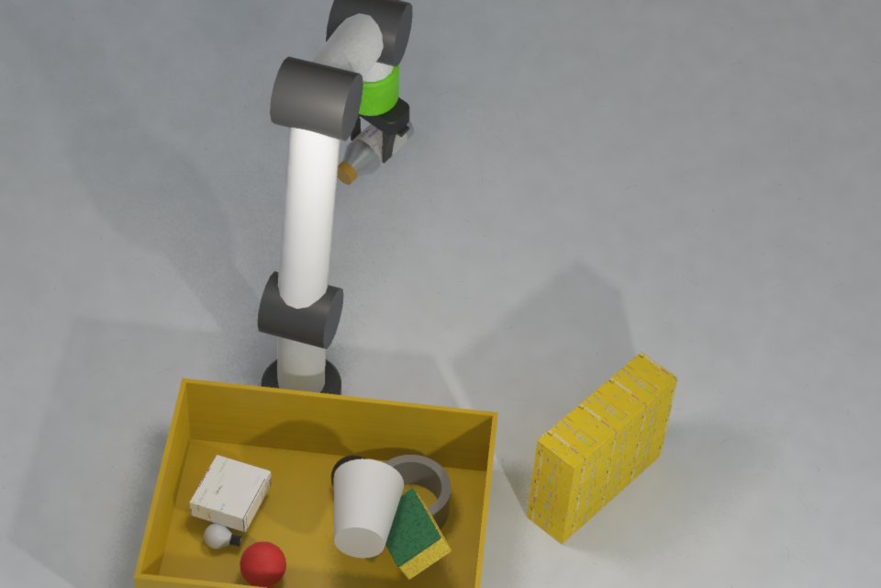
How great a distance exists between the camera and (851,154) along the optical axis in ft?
9.794

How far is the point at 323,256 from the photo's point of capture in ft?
7.923

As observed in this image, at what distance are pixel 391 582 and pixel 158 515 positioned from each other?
29.9 centimetres

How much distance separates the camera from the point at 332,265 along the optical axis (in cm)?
278.5

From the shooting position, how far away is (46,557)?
2.439 meters

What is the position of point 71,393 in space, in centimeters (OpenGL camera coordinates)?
(-48.9, -13.2, -261.1)

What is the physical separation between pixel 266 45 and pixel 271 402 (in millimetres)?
794

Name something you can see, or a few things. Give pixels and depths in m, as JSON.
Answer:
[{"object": "box", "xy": [600, 447], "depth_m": 2.396}, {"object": "bottle", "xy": [366, 153], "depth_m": 2.631}]

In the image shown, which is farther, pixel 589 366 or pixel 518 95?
pixel 518 95

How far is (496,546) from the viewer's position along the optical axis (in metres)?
2.482

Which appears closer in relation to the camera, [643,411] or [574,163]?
[643,411]

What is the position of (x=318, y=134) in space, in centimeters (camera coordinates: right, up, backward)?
(-14.1, 18.5, -229.5)

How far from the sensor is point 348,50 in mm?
2339

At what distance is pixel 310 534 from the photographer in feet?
8.127

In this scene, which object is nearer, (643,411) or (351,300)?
(643,411)

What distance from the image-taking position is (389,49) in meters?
2.412

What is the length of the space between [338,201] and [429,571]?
25.56 inches

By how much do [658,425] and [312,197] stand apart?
0.540 metres
